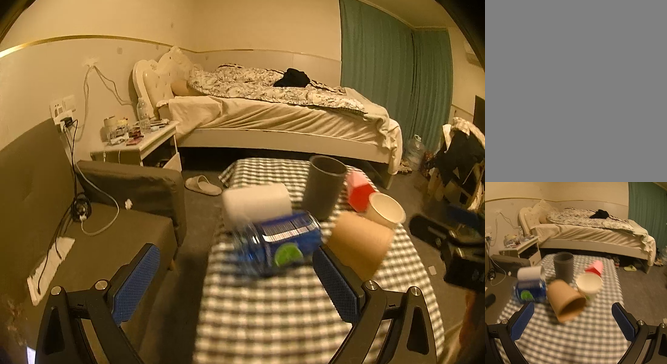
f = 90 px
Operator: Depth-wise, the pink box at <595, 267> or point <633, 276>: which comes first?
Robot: pink box at <595, 267>
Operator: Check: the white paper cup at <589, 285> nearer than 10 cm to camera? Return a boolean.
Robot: false
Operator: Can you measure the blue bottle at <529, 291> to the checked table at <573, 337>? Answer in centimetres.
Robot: 17.6
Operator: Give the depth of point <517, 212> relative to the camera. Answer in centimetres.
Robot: 100.6
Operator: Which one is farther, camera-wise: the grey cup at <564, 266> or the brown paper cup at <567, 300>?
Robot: grey cup
